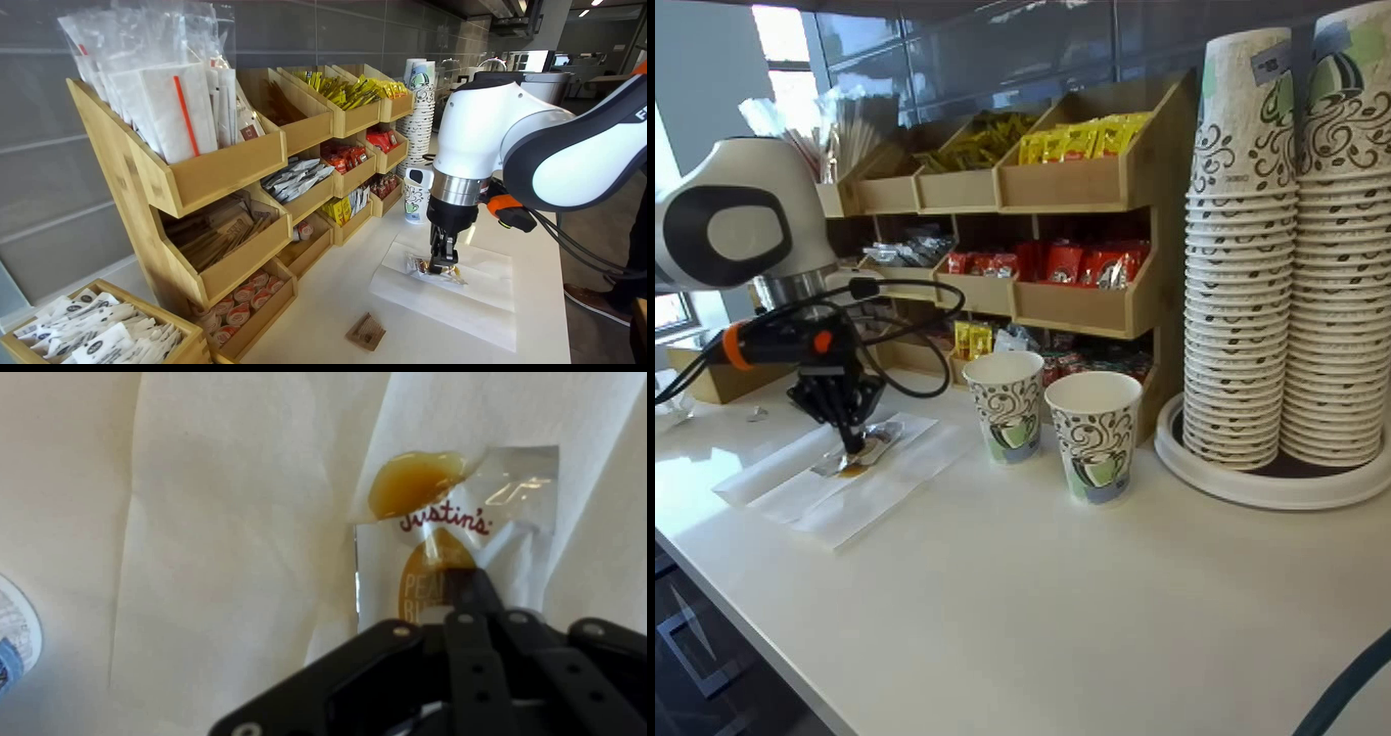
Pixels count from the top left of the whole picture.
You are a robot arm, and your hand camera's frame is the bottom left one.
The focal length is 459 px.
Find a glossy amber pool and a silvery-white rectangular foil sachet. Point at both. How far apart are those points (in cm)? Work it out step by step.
Glossy amber pool: at (414, 480), depth ~ 15.7 cm
Silvery-white rectangular foil sachet: at (461, 544), depth ~ 15.8 cm
Offset in the image plane ~ 2.7 cm
Depth offset = 15.8 - 15.7 = 0.1 cm
Total distance = sqrt(offset in the image plane**2 + depth offset**2) = sqrt(2.7**2 + 0.1**2) = 2.7 cm
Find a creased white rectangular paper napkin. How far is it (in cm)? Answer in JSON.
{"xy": [232, 519], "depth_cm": 17.1}
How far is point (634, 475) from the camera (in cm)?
15.8
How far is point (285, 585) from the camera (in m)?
0.180
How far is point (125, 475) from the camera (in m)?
0.167
